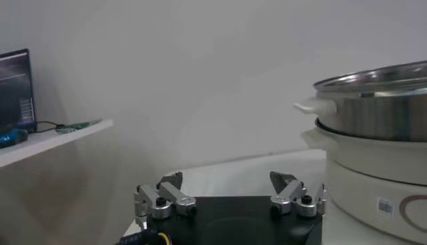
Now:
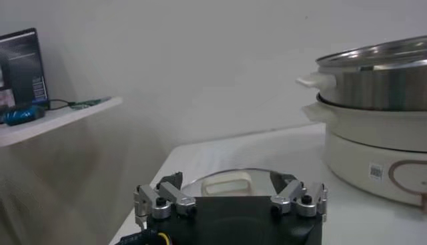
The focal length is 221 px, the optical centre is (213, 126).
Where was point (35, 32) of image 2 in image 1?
[27, 53]
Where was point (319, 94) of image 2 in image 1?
[318, 119]
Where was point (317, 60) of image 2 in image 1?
[314, 85]
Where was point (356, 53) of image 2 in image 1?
[354, 77]
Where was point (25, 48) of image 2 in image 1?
[16, 69]
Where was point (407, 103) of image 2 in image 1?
[415, 133]
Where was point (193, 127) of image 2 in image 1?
[187, 151]
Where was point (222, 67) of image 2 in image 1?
[217, 90]
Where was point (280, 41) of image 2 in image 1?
[276, 64]
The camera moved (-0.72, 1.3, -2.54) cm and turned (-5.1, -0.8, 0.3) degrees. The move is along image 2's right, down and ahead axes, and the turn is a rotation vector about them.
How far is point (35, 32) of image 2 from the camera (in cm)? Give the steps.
Same point in image 1: (27, 53)
Lens distortion: small
With the camera's turn undone = (27, 53) rotated by (5.1, 0.8, -0.3) degrees = (26, 32)
Shift in x = 26 - 35 = -9 px, too small to triangulate
Depth ≈ 68.1 cm
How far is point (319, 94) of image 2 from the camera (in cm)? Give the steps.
Same point in image 1: (318, 119)
Lens distortion: small
With the camera's turn undone = (318, 119) rotated by (5.1, 0.8, -0.3) degrees = (322, 99)
Shift in y = 99 - 94 = 5 px, too small to triangulate
Depth ≈ 42.1 cm
